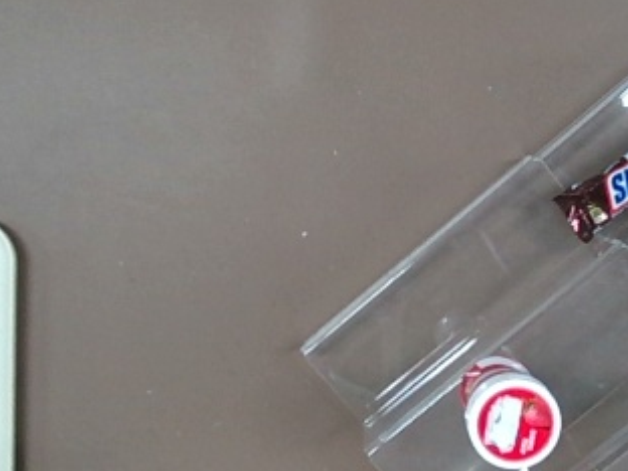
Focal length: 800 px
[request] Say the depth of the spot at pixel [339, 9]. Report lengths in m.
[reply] 0.601 m
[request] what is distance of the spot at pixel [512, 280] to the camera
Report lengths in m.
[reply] 0.590 m
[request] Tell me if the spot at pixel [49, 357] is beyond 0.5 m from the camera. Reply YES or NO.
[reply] YES
